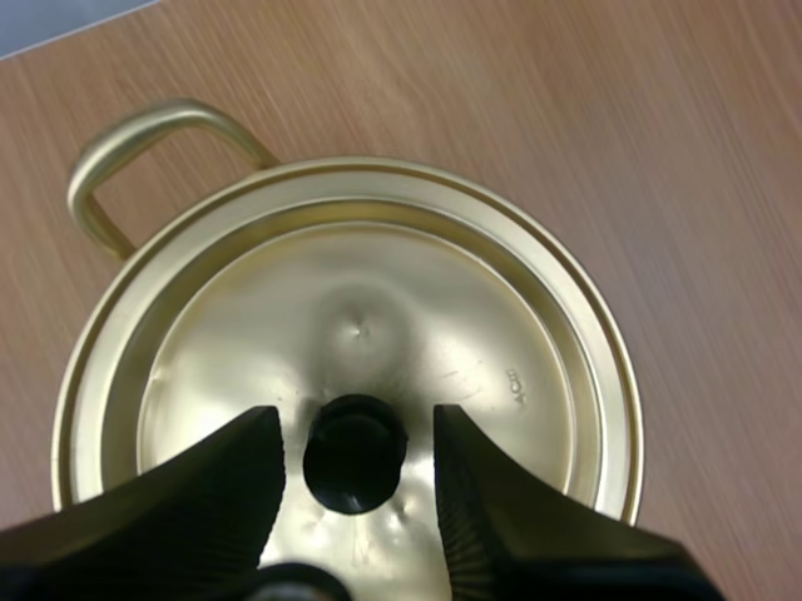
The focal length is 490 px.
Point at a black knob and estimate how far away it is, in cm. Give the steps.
Position in the image: (354, 457)
Endpoints: (307, 443), (401, 465)
Span in the image = sqrt((401 - 307)^2 + (465 - 443)^2) = 97 px
Physical span: about 2.5 cm
Distance from the camera = focal length * physical span / span in the image = 490 * 2.5 / 97 = 12.6 cm
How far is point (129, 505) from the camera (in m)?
0.07
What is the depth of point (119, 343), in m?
0.14
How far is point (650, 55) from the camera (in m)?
0.27
